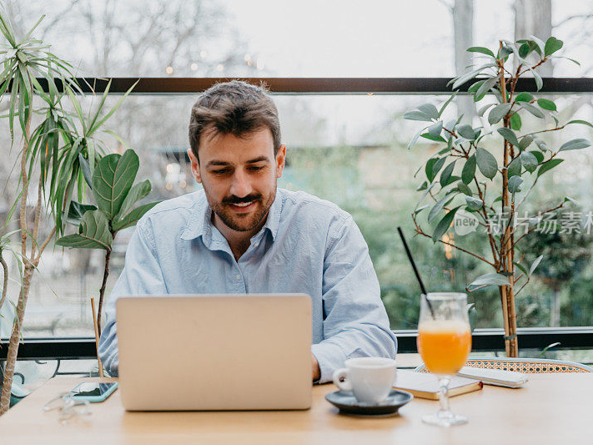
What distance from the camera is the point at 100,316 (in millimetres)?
2542

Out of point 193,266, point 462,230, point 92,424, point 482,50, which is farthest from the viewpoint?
point 462,230

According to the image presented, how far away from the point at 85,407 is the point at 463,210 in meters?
1.98

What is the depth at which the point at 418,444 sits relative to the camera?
990mm

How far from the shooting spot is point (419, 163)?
2.84 m

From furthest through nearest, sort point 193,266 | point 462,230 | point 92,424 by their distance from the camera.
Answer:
1. point 462,230
2. point 193,266
3. point 92,424

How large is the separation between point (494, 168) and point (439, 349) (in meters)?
1.38

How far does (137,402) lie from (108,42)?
2.13 metres

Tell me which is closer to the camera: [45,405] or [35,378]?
[45,405]

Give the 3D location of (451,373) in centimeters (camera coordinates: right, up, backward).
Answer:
(28, -27, -114)

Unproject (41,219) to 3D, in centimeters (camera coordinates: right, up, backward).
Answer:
(-112, 1, -282)

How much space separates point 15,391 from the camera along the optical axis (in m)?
2.75

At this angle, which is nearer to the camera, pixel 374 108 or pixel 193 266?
pixel 193 266

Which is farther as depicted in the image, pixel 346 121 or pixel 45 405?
pixel 346 121

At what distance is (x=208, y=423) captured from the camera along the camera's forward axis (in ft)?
3.58

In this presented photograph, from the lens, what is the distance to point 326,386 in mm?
1343

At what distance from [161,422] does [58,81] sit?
6.87 feet

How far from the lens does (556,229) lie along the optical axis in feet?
9.25

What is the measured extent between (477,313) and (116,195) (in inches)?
63.1

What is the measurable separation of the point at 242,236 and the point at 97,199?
703 mm

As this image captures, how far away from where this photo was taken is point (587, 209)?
2.83 metres

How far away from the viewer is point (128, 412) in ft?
3.83

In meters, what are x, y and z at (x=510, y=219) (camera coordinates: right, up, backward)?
(0.81, 0.01, -2.41)
